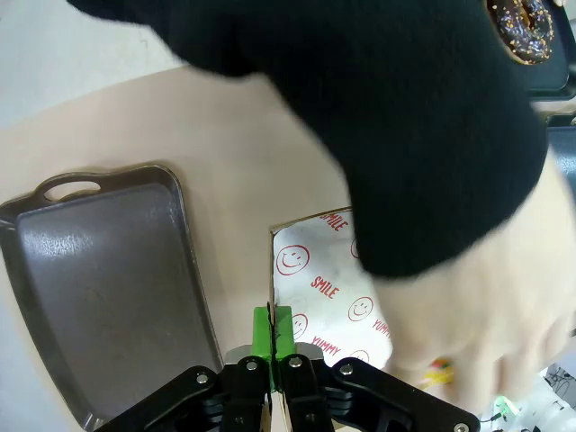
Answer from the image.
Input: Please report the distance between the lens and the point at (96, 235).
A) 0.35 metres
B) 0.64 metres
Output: A
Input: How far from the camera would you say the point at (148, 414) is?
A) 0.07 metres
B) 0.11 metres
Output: A
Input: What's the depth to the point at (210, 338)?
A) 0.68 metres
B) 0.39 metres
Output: B
